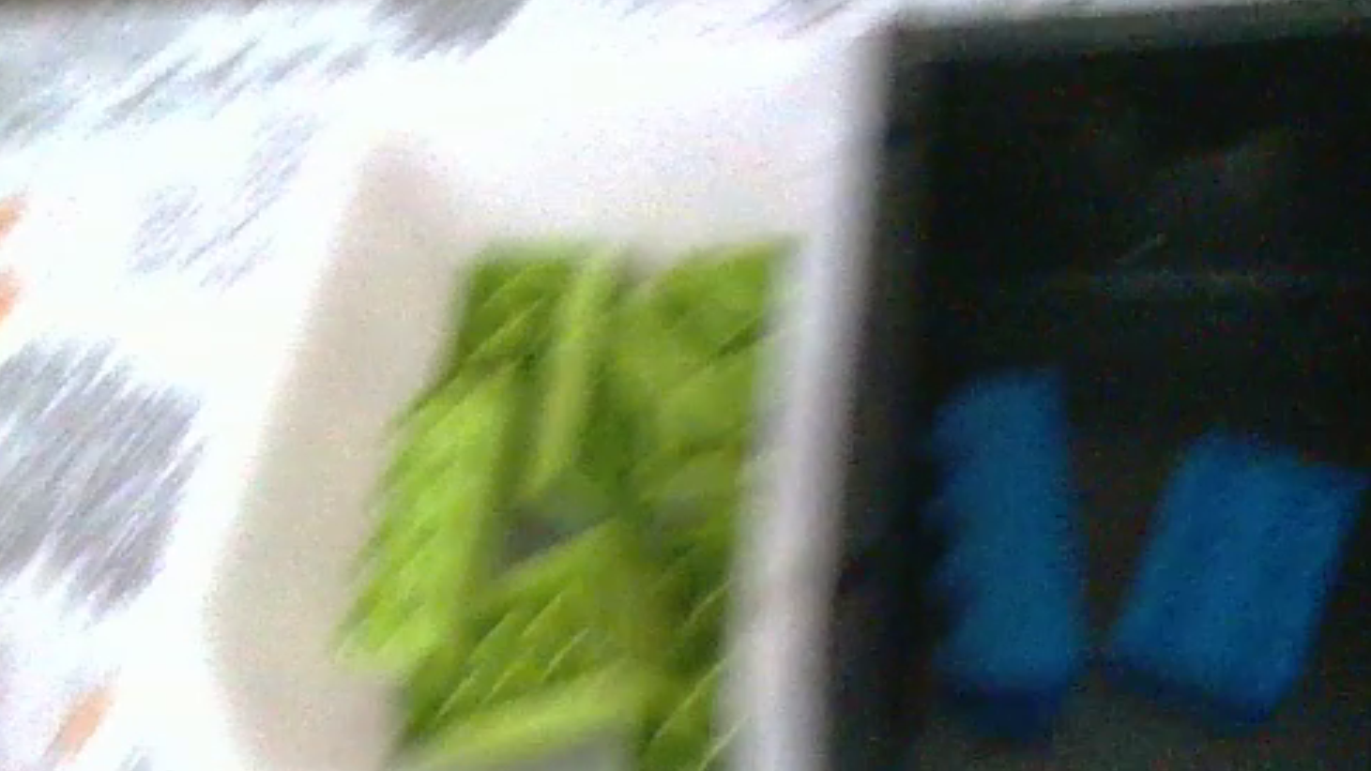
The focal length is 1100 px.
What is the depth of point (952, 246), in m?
0.259
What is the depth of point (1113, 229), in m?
0.254
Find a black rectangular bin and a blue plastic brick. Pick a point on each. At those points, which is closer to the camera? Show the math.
Black rectangular bin: at (1290, 223), depth ≈ 24.2 cm
Blue plastic brick: at (1223, 612), depth ≈ 21.1 cm
Depths: 21.1 < 24.2
Answer: blue plastic brick
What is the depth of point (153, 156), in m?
0.380
